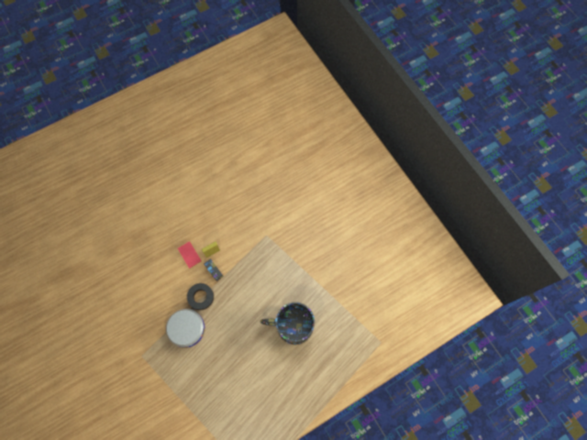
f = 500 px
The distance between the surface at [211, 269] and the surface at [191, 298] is 8 cm.
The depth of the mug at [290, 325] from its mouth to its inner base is 7 cm.
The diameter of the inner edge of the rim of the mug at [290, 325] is 8 cm.
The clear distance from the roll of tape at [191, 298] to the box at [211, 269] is 2 cm.
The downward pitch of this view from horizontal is 70 degrees.
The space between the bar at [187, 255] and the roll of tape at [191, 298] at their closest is 5 cm.
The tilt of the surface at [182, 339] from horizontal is 1 degree.
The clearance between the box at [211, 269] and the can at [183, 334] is 9 cm.
